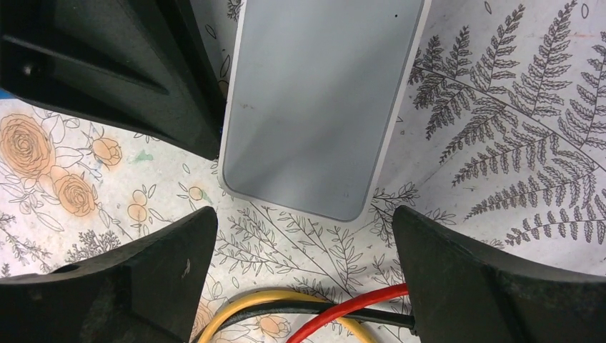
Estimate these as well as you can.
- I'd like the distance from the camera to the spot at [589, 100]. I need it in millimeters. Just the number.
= 125
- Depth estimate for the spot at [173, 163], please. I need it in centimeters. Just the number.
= 16.8
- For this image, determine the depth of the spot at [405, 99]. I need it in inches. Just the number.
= 5.5
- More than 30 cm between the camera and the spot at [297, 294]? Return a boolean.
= False
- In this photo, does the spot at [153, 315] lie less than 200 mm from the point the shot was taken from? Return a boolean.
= True
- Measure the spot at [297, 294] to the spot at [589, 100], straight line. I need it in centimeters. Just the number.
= 16.2
